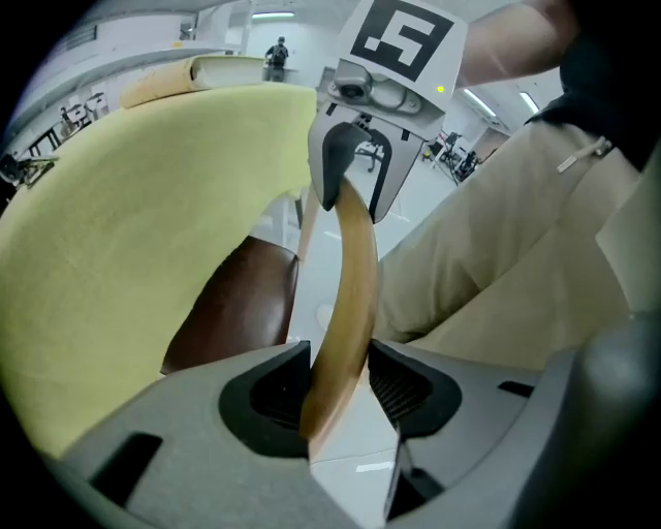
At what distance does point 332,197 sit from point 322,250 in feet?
3.05

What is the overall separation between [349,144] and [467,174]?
609.0 cm

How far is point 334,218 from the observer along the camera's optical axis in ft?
4.12

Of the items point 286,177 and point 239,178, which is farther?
point 286,177

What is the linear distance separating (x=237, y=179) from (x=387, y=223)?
141.9cm

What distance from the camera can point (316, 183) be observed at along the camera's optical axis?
0.15m

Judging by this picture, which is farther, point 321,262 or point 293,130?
point 321,262

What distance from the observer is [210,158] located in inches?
4.83

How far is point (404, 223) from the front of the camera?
1513 millimetres

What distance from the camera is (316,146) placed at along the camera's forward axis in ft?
0.42

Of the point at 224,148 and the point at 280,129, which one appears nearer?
the point at 224,148

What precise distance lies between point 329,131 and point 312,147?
0.02 m

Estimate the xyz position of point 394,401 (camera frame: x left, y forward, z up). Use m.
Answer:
(-0.031, 0.067, -0.076)

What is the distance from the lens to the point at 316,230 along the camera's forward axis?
1.15 m

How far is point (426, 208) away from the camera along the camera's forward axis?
186.0 cm

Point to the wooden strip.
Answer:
(345,310)

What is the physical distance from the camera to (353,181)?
5.379 feet

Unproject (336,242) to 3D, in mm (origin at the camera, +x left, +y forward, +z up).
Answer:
(7, 1145, 166)
